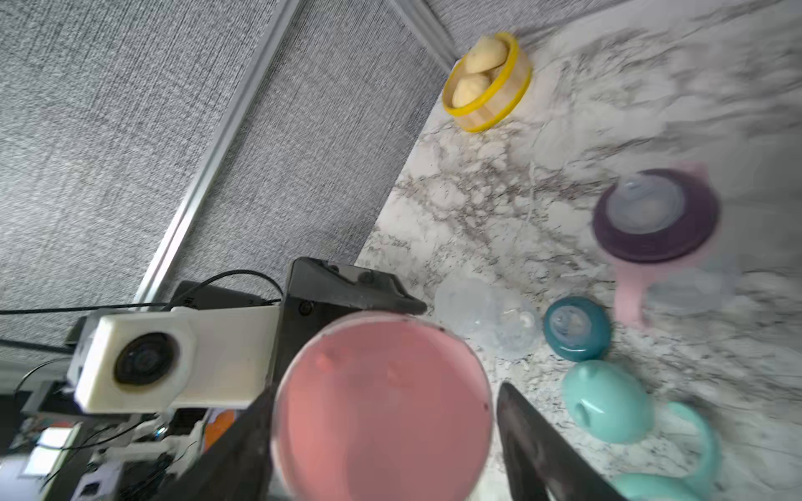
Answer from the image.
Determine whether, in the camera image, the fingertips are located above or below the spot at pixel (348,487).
Above.

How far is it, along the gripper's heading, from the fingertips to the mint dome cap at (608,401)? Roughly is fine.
Around 4 inches.

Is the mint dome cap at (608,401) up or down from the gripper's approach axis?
Down.

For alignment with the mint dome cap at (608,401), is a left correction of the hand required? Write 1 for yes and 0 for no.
0

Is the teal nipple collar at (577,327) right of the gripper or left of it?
Right.

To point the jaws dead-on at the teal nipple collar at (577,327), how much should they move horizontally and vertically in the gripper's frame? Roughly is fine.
8 inches right; 5 inches down.

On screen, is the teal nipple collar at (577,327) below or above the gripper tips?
Above.

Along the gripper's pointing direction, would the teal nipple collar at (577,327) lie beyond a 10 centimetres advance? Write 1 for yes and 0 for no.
1

